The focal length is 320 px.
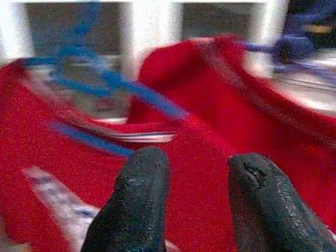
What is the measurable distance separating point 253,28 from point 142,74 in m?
0.587

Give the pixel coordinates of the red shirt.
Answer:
(97,185)

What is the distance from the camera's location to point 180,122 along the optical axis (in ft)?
0.777

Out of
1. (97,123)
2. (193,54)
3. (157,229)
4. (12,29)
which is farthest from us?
(12,29)

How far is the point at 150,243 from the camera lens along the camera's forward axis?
6.1 cm

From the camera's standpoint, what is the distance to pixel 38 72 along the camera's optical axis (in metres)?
0.319

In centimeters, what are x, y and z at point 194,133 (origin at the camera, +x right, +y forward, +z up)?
(1.9, 23.0, -0.5)

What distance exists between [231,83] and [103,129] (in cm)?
15.7

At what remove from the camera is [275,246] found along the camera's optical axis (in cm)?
6.2

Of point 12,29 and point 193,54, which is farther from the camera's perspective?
point 12,29

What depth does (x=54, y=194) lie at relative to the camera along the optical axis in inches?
14.84

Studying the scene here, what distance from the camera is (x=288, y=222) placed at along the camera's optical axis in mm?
64

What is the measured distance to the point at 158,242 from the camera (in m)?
0.064

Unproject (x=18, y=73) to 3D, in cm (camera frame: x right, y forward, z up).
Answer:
(-15.4, 33.3, 5.4)

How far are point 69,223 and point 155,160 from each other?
336mm

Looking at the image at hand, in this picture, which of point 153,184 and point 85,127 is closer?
point 153,184

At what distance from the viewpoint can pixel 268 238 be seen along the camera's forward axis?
0.211ft

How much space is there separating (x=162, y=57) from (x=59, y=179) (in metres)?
0.190
